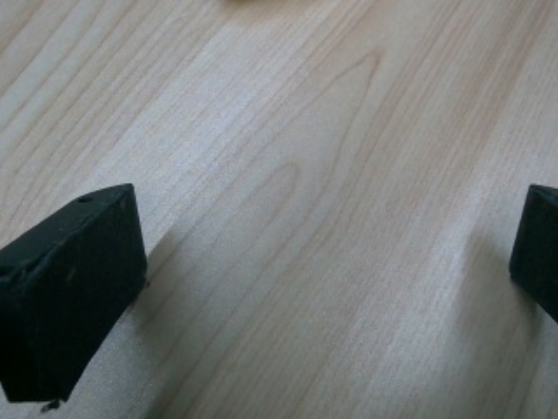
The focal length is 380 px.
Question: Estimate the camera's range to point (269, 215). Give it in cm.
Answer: Maybe 10.1 centimetres.

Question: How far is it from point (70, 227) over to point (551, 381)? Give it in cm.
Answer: Best guess: 10.5 centimetres.

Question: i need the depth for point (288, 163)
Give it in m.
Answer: It's 0.107 metres away.

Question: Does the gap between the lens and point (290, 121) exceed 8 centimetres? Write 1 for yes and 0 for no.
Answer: 1

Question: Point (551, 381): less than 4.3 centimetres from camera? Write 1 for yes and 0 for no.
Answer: 0

